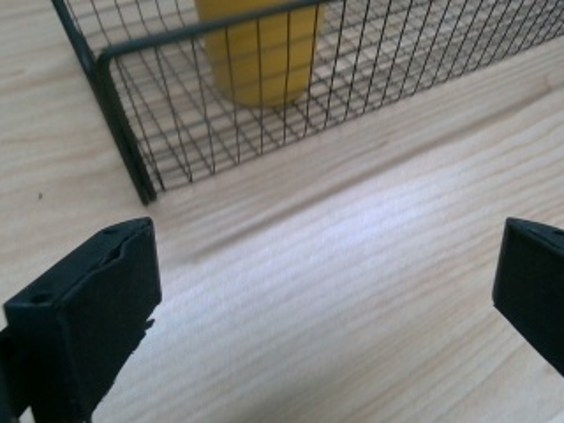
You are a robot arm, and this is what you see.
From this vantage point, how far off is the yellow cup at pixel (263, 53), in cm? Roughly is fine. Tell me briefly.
Measured from the camera, the yellow cup at pixel (263, 53) is 19 cm away.
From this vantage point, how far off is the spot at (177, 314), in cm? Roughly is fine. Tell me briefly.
Measured from the camera, the spot at (177, 314) is 15 cm away.
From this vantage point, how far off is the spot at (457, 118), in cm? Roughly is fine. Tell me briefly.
Measured from the camera, the spot at (457, 118) is 22 cm away.
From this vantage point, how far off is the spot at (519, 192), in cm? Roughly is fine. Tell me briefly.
Measured from the camera, the spot at (519, 192) is 19 cm away.
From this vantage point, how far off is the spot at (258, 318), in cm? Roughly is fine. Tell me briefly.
Measured from the camera, the spot at (258, 318) is 16 cm away.
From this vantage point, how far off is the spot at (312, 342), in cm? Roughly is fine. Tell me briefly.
Measured from the camera, the spot at (312, 342) is 15 cm away.
